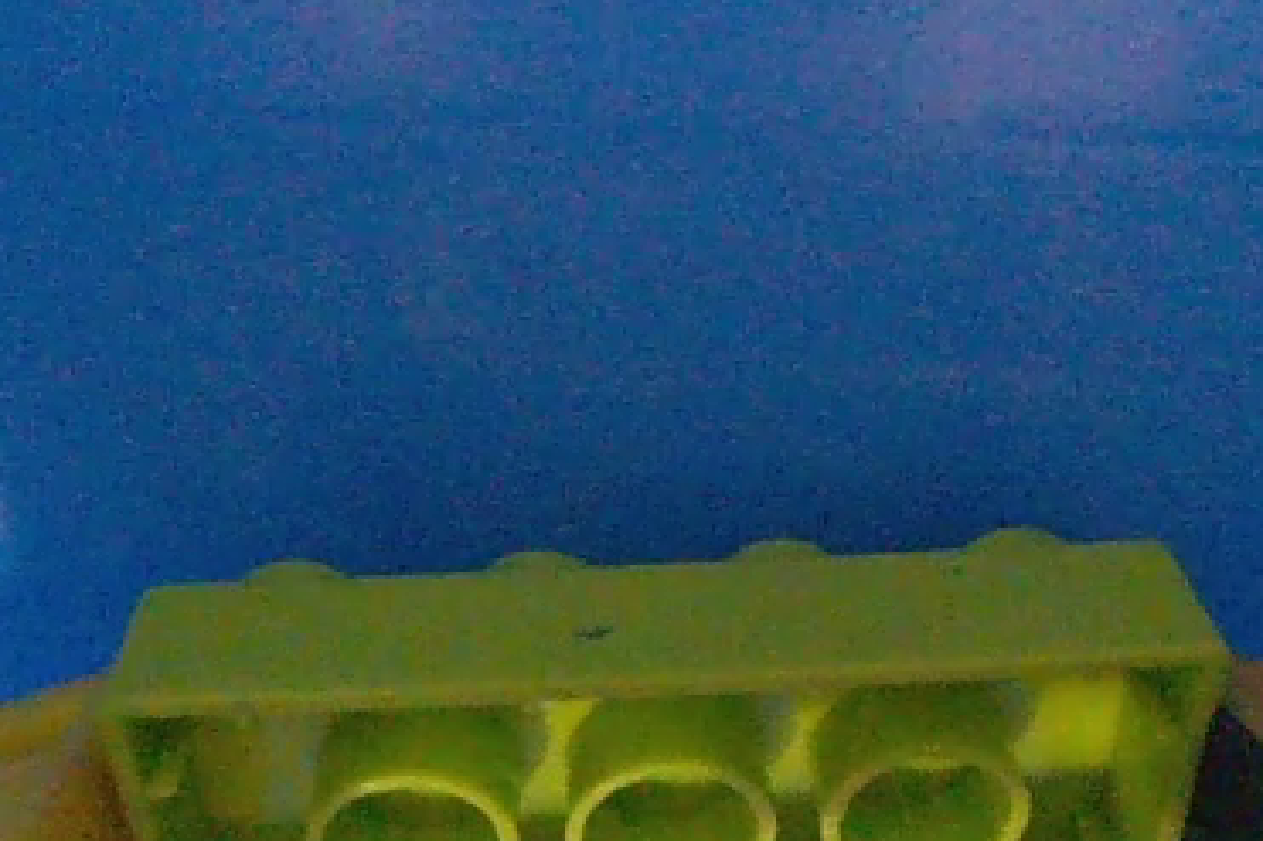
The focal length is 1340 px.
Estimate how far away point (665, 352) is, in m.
0.09
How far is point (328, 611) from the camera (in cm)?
7.8
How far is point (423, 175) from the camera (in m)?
0.09
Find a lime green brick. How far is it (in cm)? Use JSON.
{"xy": [784, 771], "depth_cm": 8.2}
